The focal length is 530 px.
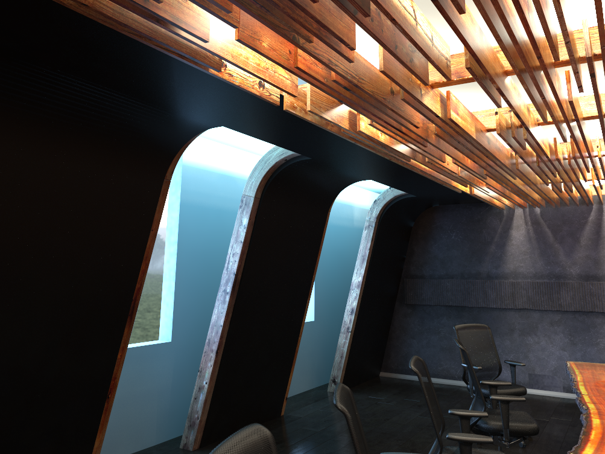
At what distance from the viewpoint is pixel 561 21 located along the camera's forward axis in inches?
84.9

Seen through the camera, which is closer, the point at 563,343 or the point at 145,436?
the point at 145,436

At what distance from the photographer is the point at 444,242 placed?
9.71m

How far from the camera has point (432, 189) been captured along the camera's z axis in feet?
25.2

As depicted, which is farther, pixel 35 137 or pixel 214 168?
pixel 214 168

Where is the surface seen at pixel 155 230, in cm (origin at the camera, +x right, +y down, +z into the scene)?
(-130, 2, 476)

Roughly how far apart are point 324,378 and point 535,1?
8.21m

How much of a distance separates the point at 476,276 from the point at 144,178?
21.9 ft

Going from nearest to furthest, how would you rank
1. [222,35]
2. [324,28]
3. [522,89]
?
[324,28] < [222,35] < [522,89]

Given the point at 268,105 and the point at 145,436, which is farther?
the point at 145,436

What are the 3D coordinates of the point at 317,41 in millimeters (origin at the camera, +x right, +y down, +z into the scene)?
(76, -928, 2568)

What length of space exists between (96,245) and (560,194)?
20.5ft

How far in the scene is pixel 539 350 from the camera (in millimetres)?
8835

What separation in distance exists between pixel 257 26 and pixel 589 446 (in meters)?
3.24

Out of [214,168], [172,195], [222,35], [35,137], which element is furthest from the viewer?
[214,168]

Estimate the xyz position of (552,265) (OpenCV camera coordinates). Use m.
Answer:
(4.06, 0.61, 8.77)

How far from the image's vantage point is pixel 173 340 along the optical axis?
6411 millimetres

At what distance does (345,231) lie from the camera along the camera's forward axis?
1034 centimetres

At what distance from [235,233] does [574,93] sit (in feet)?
12.1

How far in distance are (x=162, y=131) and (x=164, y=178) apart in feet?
1.84

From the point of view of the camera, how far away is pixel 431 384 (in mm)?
4386

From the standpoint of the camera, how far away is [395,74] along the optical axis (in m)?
2.90

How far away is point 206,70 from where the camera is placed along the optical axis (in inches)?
109
